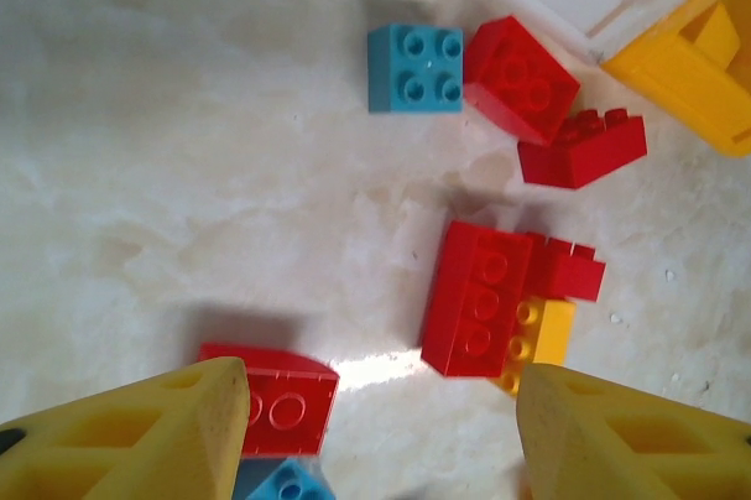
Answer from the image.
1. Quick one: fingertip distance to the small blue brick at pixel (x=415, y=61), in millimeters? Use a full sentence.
The small blue brick at pixel (x=415, y=61) sits 122 millimeters from the gripper's fingertips.
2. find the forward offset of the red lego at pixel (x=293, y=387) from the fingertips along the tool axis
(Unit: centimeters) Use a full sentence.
Depth-wise, along the approach, the red lego at pixel (x=293, y=387) lies in front of the fingers by 5.7 centimeters.
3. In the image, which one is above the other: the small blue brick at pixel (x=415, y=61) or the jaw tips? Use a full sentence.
In the image, the small blue brick at pixel (x=415, y=61) is above the jaw tips.
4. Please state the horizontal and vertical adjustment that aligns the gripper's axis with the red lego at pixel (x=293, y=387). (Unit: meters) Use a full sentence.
The in-plane displacement from the gripper axis to the red lego at pixel (x=293, y=387) amounts to 0.032 meters to the left and 0.062 meters down.
